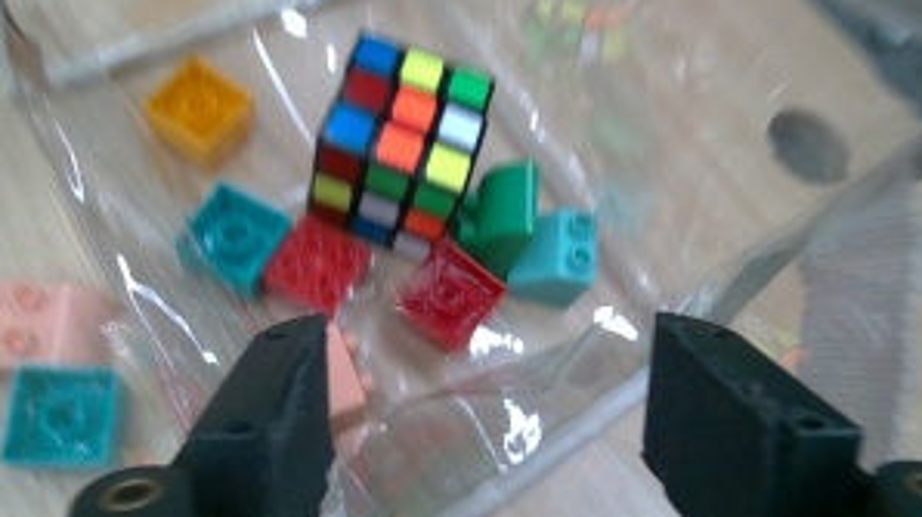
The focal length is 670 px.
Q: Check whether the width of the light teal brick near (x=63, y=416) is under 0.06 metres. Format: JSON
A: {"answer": true}
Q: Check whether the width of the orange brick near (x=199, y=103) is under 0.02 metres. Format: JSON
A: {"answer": false}
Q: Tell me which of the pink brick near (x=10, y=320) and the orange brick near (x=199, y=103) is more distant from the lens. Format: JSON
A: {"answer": "orange brick"}
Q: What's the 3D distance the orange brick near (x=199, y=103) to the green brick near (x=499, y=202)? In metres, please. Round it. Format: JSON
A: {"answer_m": 0.13}
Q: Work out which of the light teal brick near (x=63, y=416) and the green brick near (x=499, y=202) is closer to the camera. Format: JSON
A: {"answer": "light teal brick"}
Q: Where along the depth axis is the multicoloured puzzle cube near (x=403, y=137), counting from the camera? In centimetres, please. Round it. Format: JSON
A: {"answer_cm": 24}
